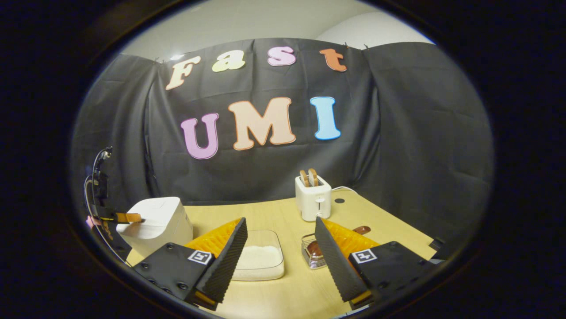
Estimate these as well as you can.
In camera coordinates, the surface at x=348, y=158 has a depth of 86.0 cm.
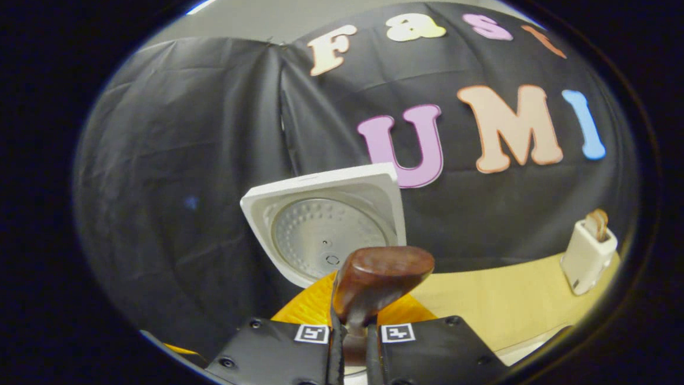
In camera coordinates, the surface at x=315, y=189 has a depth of 21.5 cm.
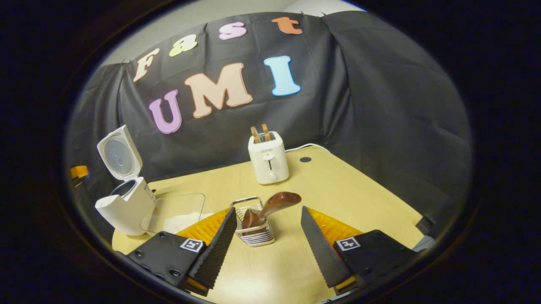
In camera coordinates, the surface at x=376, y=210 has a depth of 25.2 cm.
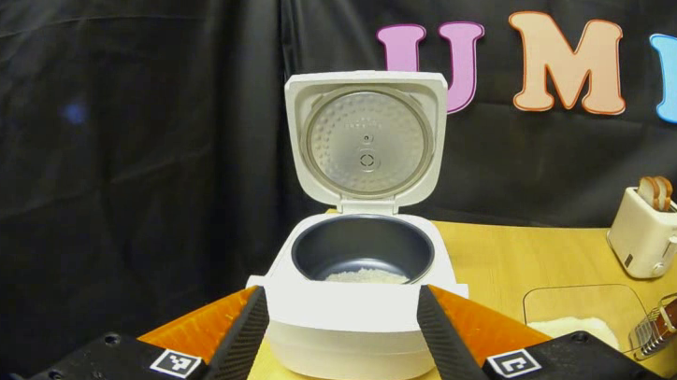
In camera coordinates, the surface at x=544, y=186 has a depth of 66.4 cm.
